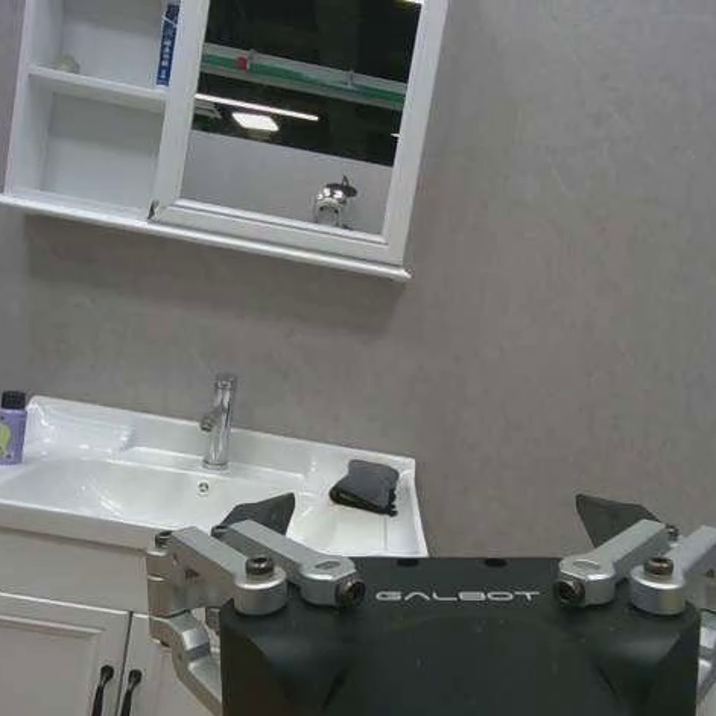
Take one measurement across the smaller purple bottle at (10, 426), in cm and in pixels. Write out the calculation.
Actual span ≈ 12.7 cm
Edges: (5, 465), (15, 391)
Span in the image = sqrt((15 - 5)^2 + (465 - 391)^2) = 75 px
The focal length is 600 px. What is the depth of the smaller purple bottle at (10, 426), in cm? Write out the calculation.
Depth = focal length * actual span / span in the image = 600 * 12.7 / 75 = 101.6 cm
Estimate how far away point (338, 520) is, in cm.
101.6
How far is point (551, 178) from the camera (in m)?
1.196
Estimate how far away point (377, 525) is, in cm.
101.6
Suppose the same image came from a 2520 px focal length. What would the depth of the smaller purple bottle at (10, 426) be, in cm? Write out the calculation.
Depth = focal length * actual span / span in the image = 2520 * 12.7 / 75 = 426.7 cm
